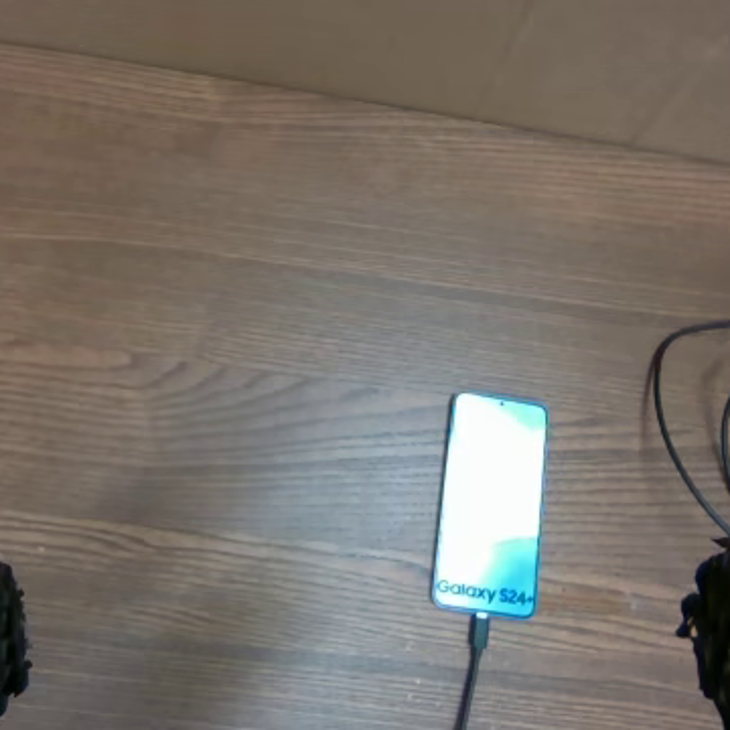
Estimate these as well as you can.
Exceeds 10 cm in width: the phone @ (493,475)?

no

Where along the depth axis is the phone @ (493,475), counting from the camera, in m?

0.492 m

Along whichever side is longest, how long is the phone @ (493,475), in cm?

15.7 cm

